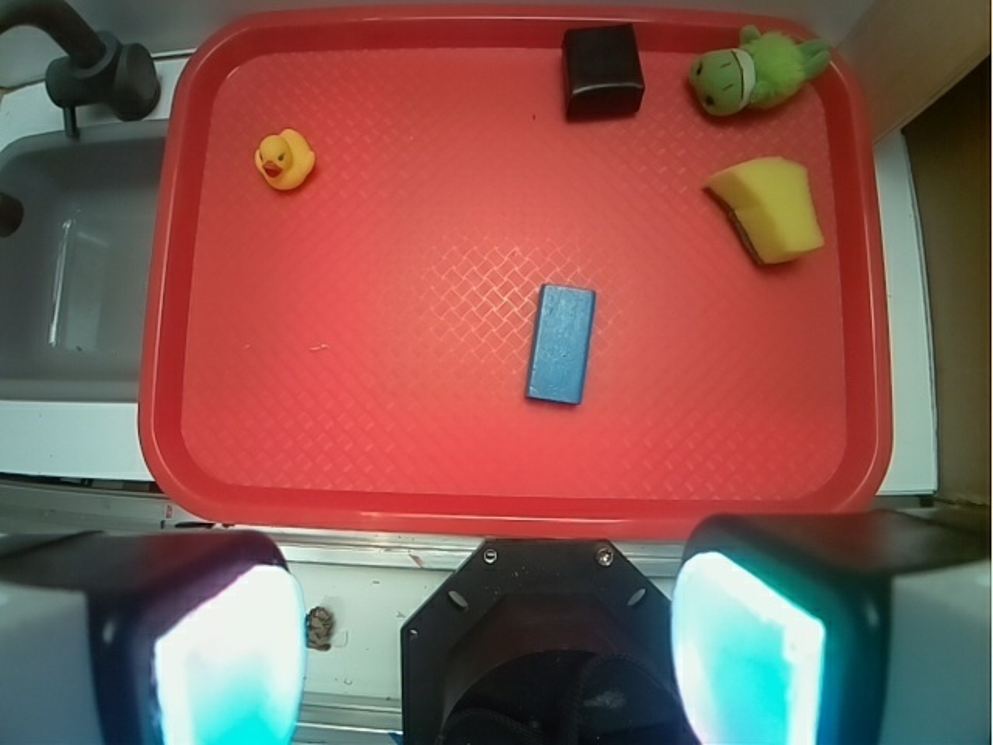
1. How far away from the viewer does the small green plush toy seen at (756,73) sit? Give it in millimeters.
Maybe 263 mm.
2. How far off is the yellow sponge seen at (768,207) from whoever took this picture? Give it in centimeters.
Roughly 25 cm.
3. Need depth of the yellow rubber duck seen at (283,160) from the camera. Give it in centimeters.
I'd estimate 28 cm.
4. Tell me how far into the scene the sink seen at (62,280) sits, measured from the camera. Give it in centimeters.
31 cm or so.
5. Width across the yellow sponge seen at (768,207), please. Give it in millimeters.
Maybe 39 mm.
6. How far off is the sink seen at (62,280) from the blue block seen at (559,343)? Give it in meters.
It's about 0.31 m.
